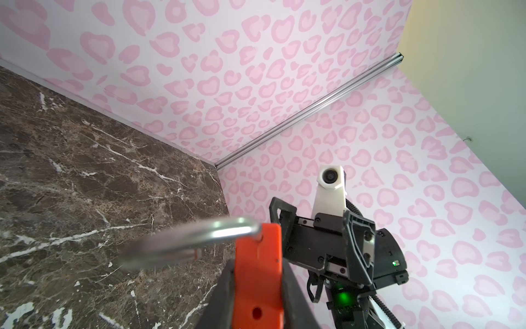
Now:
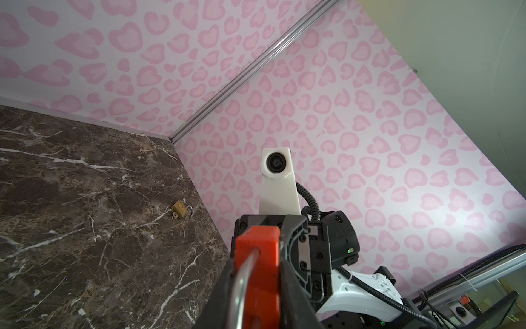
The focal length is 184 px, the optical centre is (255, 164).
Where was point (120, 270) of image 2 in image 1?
[163, 268]
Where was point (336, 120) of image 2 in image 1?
[374, 174]
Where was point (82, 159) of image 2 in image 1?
[155, 169]
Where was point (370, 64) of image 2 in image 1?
[414, 128]
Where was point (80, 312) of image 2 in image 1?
[132, 293]
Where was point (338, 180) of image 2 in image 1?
hidden
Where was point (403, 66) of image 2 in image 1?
[450, 134]
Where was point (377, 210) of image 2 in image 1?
[417, 280]
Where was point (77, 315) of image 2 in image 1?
[129, 295]
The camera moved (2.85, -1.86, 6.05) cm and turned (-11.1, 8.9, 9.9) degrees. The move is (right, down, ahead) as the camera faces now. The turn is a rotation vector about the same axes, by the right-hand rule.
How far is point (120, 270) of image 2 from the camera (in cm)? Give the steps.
Match in image 1: (163, 268)
Lens distortion: small, but non-square pixels can throw off triangulation
Depth by eye ≈ 37.8 cm
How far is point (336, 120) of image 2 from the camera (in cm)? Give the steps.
Match in image 1: (374, 174)
Lens distortion: small
Corrected for the turn = (374, 174) rotated by (11.1, -8.9, -9.9) degrees = (336, 122)
Shift in y = 122 - 120 = 2 px, too small to triangulate
Depth by eye ≈ 72.8 cm
